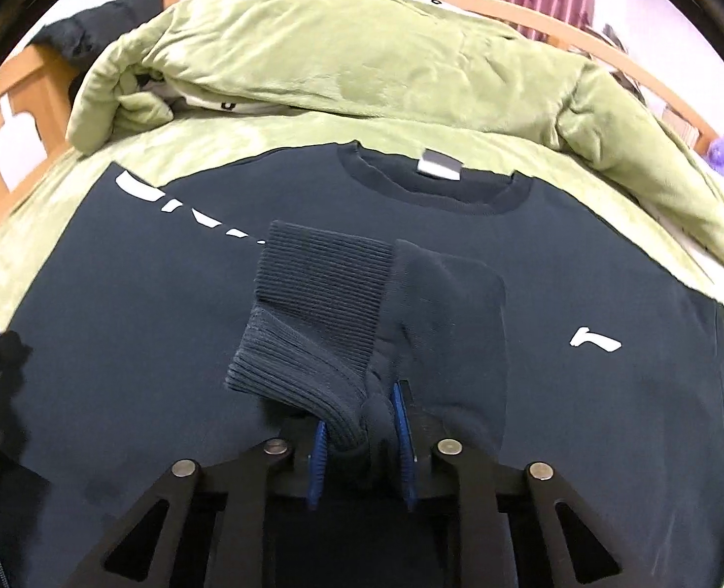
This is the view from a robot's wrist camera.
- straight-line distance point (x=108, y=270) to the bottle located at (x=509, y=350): not found
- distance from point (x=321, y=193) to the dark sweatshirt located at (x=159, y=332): 14.3 centimetres
